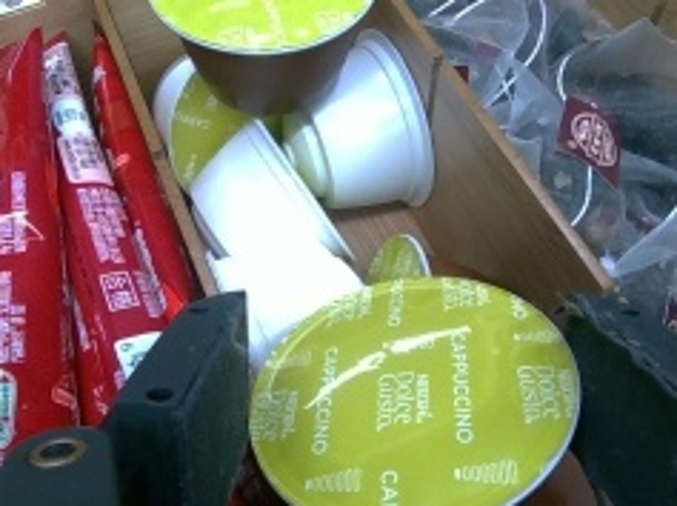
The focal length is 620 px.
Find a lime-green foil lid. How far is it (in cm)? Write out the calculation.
Pixel: (418, 387)
Opposite edges: (252, 408), (578, 408)
Span in pixels = 578 - 252 = 326 px
Physical span ≈ 4.6 cm
Depth = focal length · physical span / span in pixels = 620 · 4.6 / 326 = 8.7 cm
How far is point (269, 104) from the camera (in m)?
0.154
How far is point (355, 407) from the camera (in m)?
0.090
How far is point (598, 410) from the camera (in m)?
0.085
